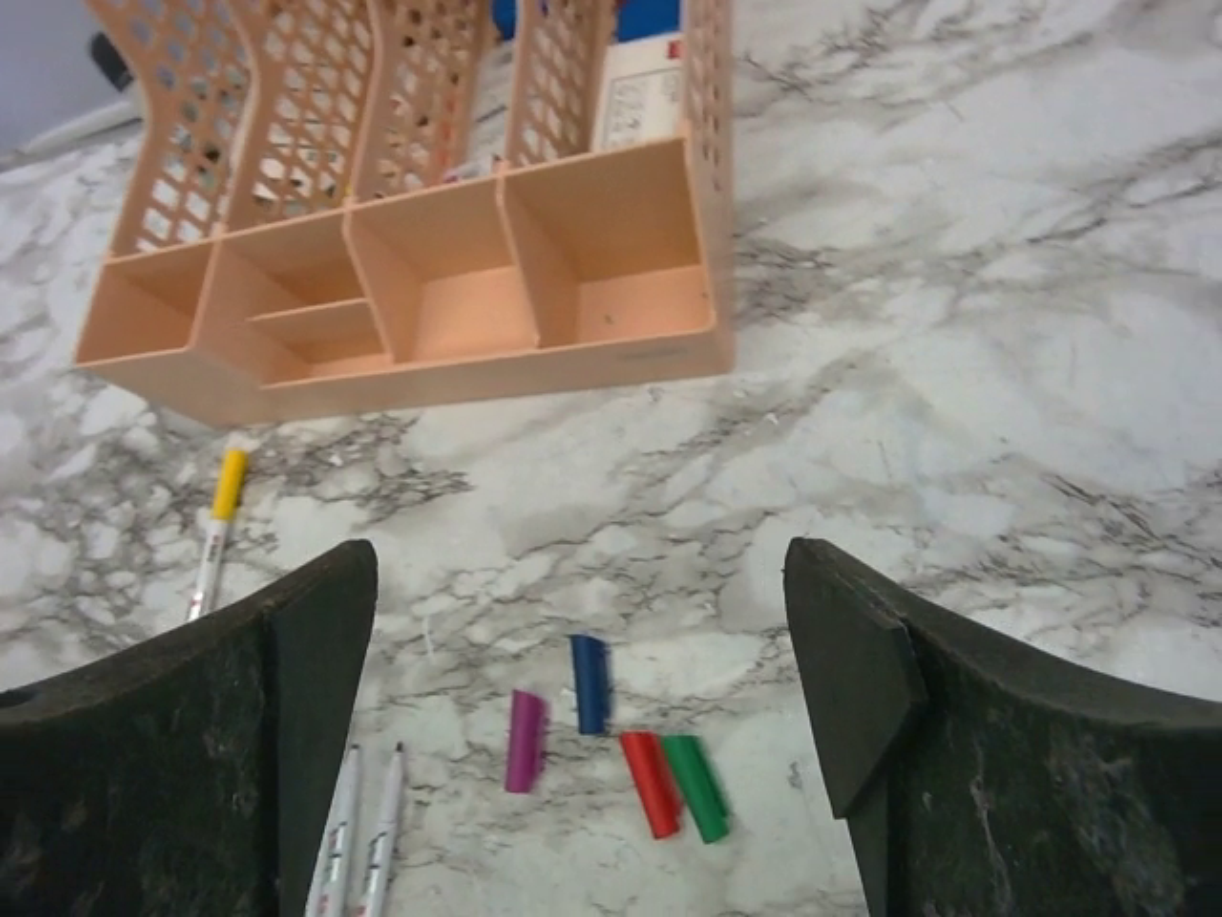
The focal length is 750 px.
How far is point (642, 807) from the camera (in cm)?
30.2
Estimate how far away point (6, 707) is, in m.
0.070
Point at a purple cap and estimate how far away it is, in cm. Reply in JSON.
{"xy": [527, 715], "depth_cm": 32.1}
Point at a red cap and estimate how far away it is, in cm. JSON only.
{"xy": [642, 746], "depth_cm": 30.1}
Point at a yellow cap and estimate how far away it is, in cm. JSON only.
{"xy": [235, 459], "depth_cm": 42.9}
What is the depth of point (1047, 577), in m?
0.280
